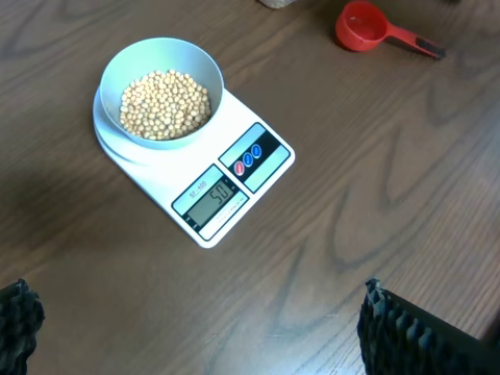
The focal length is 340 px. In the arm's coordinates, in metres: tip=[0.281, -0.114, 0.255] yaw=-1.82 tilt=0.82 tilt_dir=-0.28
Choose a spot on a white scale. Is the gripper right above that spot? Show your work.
White scale: at (207, 178)
Spot straight below the gripper: (194, 313)
Offset right in the picture ≈ 0.012 m
Offset up in the picture ≈ 0.136 m
Picture right, in the arm's axes = (cos(yaw), sin(yaw)) = (cos(-1.82), sin(-1.82)) = (-0.247, -0.969)
Picture up, in the arm's axes = (-sin(yaw), cos(yaw)) = (0.969, -0.247)
Move = offset right × picture right + offset up × picture up = 0.012 × (-0.247, -0.969) + 0.136 × (0.969, -0.247) = (0.129, -0.045) m
Target = tip + move = (0.281, -0.114) + (0.129, -0.045) = (0.410, -0.159) m
Distance to move = √(0.129² + (-0.045)²) = 0.137 m
Lined up (within 0.02 m)? 0.137 ≥ 0.02, so no
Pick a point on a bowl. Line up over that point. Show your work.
Bowl: at (159, 53)
Spot straight below the gripper: (194, 313)
Offset right in the picture ≈ -0.041 m
Offset up in the picture ≈ 0.254 m
Picture right, in the arm's axes = (cos(yaw), sin(yaw)) = (cos(-1.82), sin(-1.82)) = (-0.247, -0.969)
Picture up, in the arm's axes = (-sin(yaw), cos(yaw)) = (0.969, -0.247)
Move = offset right × picture right + offset up × picture up = -0.041 × (-0.247, -0.969) + 0.254 × (0.969, -0.247) = (0.256, -0.023) m
Target = tip + move = (0.281, -0.114) + (0.256, -0.023) = (0.537, -0.137) m
Distance to move = √(0.256² + (-0.023)²) = 0.257 m
Already lined up (within 0.02 m)? 0.257 ≥ 0.02, so no
